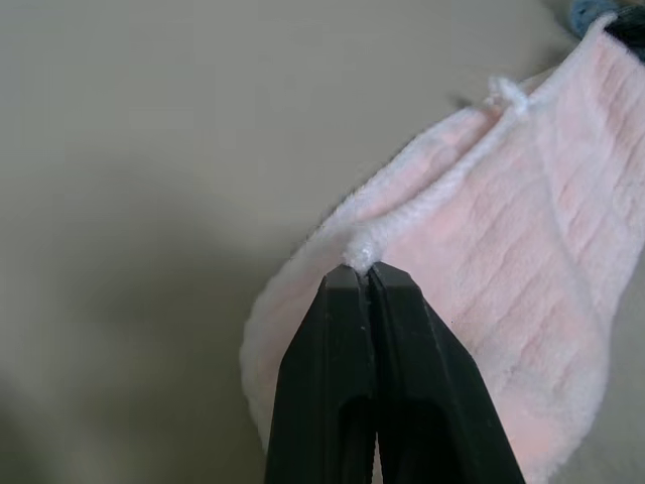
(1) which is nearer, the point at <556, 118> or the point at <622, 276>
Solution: The point at <622, 276> is closer to the camera.
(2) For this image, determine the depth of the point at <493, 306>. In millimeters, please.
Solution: It's about 142 millimetres away.
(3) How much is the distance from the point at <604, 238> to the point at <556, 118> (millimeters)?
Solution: About 76 millimetres apart.
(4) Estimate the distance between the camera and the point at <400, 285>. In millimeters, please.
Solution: That's 78 millimetres.
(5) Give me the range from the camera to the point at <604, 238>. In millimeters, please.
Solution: It's 199 millimetres away.
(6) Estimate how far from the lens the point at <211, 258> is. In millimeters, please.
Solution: Depth: 144 millimetres.
